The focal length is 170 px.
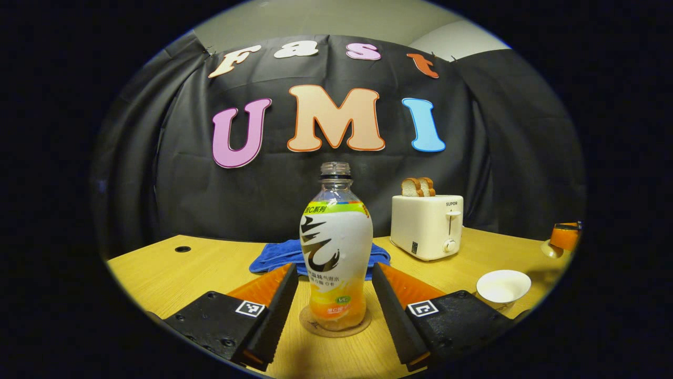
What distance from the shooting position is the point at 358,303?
143mm

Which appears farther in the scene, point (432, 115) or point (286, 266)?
point (432, 115)

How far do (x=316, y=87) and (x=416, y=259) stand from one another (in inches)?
31.20

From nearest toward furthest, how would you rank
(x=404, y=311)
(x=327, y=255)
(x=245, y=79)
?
(x=404, y=311) < (x=327, y=255) < (x=245, y=79)

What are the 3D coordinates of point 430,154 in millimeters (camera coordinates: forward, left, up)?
(620, -389, 182)

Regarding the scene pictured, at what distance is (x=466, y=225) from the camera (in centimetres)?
54.8

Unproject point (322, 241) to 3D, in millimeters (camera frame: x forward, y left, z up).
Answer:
(130, 14, -46)

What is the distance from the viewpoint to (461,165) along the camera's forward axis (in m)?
0.59

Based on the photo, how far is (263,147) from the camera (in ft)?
1.91

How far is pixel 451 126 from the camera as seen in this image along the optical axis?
62.4 cm

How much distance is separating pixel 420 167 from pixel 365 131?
278 millimetres

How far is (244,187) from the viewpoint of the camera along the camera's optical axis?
59.2cm

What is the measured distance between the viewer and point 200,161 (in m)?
0.54

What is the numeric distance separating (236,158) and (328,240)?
632 mm

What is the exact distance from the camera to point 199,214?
541 millimetres

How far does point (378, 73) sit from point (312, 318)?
1025mm

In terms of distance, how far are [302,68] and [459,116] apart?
83.2 cm

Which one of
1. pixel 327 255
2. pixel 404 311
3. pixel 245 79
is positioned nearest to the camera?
pixel 404 311

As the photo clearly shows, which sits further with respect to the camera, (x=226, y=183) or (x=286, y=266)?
(x=226, y=183)

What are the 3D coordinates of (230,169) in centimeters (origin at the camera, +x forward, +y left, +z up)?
(57.8, 44.1, 10.5)

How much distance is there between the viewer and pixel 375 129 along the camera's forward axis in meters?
0.63
